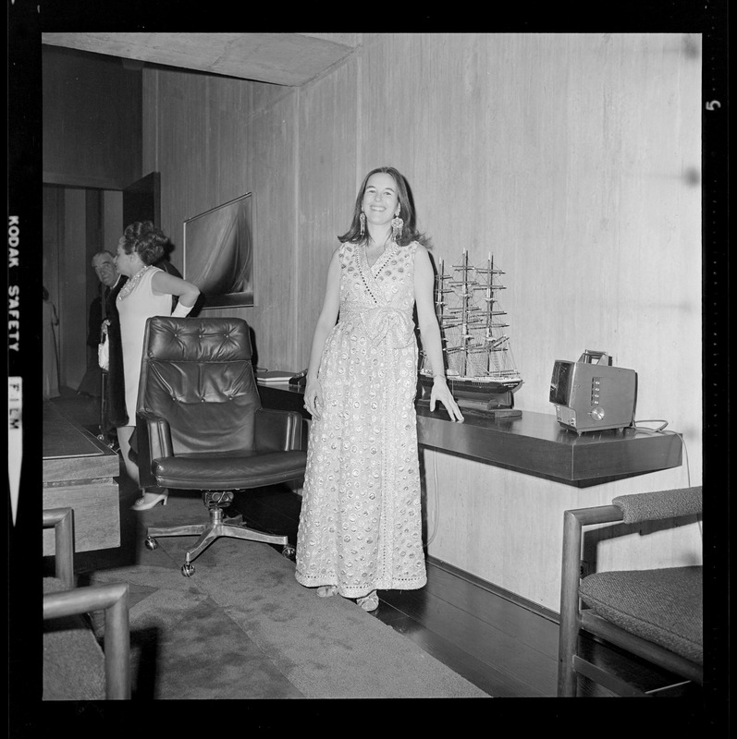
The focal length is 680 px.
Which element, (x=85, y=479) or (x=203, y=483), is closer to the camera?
(x=85, y=479)

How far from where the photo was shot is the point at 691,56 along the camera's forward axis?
1.86 metres

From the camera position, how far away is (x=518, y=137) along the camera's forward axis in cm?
245

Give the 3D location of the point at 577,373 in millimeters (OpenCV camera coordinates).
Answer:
(608, 12, 1964)

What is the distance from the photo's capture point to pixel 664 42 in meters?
1.94

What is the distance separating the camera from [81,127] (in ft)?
20.0

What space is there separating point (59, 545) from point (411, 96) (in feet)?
7.56

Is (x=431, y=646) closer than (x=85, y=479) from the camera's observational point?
No

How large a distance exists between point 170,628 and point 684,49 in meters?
2.32

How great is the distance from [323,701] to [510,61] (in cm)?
217

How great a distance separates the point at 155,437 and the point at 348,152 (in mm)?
1666

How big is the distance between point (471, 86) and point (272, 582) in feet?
6.79

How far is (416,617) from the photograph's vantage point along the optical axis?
229 centimetres

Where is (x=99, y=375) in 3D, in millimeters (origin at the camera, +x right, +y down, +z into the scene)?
(-2146, 48, 5387)

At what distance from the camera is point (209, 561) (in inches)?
111

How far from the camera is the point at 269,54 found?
10.5 ft

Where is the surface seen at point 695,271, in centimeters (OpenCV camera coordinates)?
(92, -28, 190)

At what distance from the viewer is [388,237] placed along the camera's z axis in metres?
2.46

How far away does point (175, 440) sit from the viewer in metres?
3.23

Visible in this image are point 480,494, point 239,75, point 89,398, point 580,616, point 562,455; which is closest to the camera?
point 580,616

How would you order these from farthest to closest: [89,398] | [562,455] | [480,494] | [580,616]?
[89,398] > [480,494] > [562,455] > [580,616]

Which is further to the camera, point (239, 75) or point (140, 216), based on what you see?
point (140, 216)

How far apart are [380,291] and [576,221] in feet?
2.30
